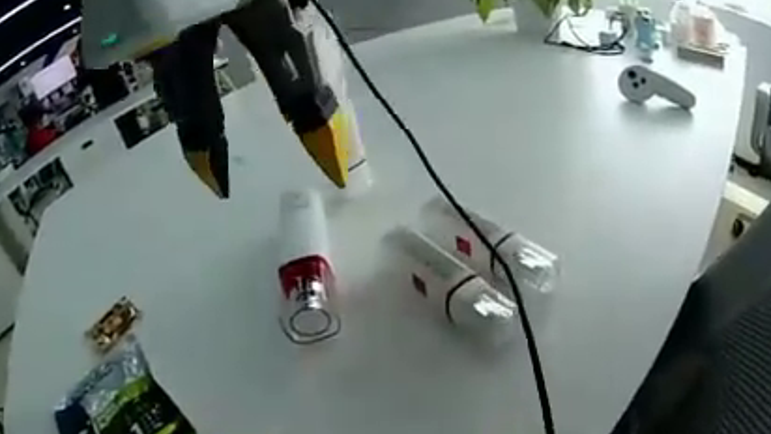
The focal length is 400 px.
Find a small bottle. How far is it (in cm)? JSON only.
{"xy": [470, 303], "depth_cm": 24.0}
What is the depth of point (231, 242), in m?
0.398
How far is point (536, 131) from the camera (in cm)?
43.9
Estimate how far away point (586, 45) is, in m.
0.728
